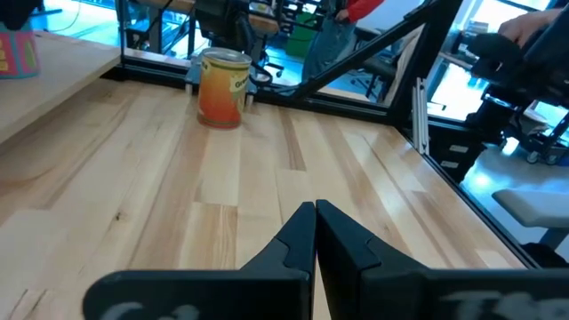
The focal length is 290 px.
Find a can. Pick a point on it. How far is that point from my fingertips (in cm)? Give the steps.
Where the fingertips would meet: at (314, 213), depth ~ 11.0 cm
Can: at (224, 78), depth ~ 38.0 cm
Forward = object depth - fingertip depth = 38.0 - 11.0 = 27.0 cm
Right of the fingertips ~ -9.3 cm
Down from the fingertips ~ -13.1 cm
Total distance = sqrt(forward**2 + right**2 + down**2) = sqrt(27.0**2 + (-9.3)**2 + (-13.1)**2) = 31.4 cm
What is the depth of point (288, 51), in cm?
349.5
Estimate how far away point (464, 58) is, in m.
3.34
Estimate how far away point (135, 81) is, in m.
0.49
